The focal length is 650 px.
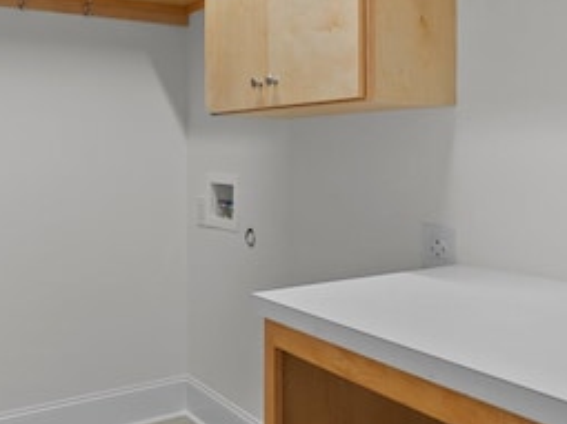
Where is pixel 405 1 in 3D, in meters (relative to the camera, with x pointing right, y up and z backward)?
(0.28, 0.50, -1.49)

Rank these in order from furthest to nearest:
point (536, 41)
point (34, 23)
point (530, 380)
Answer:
point (34, 23)
point (536, 41)
point (530, 380)

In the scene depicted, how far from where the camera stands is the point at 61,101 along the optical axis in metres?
2.61

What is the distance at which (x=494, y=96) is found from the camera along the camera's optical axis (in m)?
1.56

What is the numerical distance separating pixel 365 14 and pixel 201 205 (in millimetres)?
1569

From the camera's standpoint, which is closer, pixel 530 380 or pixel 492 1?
pixel 530 380

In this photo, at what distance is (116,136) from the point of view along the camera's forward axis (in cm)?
276

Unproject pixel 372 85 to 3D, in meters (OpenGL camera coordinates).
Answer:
(0.20, 0.29, -1.43)

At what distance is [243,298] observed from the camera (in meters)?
2.58

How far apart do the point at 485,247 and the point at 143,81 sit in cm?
175

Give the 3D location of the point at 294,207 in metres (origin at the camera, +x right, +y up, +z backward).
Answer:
(0.03, 0.02, -2.25)

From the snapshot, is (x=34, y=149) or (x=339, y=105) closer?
(x=339, y=105)

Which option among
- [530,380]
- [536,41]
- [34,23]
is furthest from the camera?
[34,23]

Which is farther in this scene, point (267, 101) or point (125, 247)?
point (125, 247)

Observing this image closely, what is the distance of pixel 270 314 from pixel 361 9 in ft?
2.24

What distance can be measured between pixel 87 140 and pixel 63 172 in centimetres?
16

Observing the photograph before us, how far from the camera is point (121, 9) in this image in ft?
8.80

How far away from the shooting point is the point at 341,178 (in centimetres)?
204

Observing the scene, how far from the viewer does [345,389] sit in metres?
1.42

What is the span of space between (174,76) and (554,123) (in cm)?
186

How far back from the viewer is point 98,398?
278 centimetres

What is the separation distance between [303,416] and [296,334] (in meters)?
0.19

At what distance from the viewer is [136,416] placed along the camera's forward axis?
2.87m
